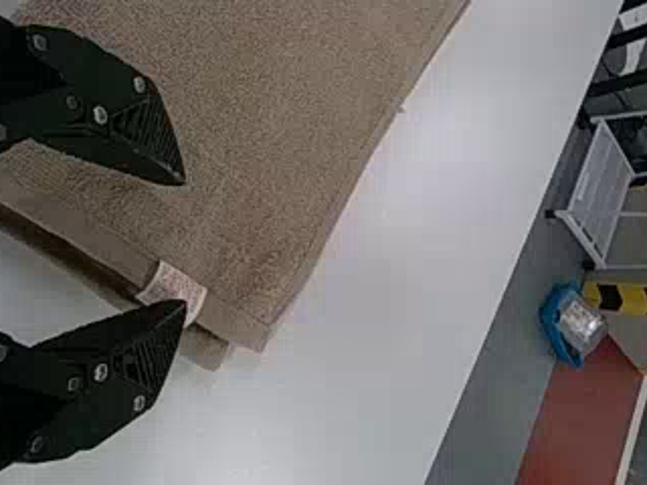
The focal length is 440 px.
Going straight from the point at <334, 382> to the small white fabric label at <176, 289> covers 11.6 cm.
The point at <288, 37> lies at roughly 24.7 cm from the camera.
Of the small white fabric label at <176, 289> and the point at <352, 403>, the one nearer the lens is the small white fabric label at <176, 289>.
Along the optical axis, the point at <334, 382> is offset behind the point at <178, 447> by 4.8 cm.
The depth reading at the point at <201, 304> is 21.1 cm.
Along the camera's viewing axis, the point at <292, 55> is 24.8 cm out.
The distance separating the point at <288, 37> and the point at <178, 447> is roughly 22.5 cm.
